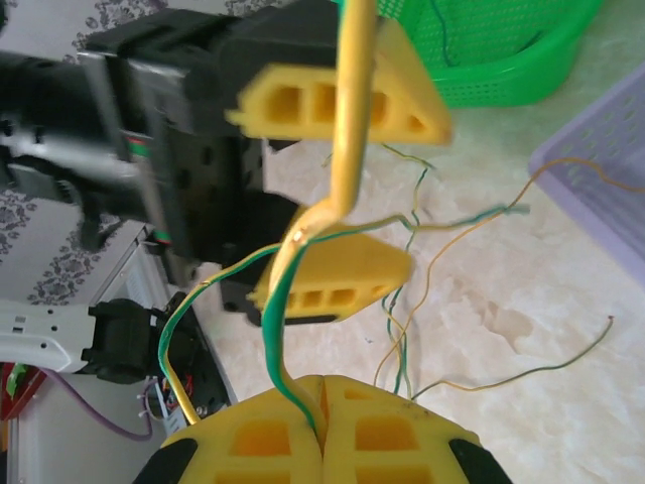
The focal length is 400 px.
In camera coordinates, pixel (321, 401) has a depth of 7.7 cm.
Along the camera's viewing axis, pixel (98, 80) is 10.4 cm out.
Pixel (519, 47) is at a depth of 38.2 cm.
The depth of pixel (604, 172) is 29.9 cm.
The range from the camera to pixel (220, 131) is 10.7 cm.
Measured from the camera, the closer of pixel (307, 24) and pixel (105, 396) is pixel (307, 24).
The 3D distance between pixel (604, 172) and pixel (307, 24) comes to 29.4 cm.
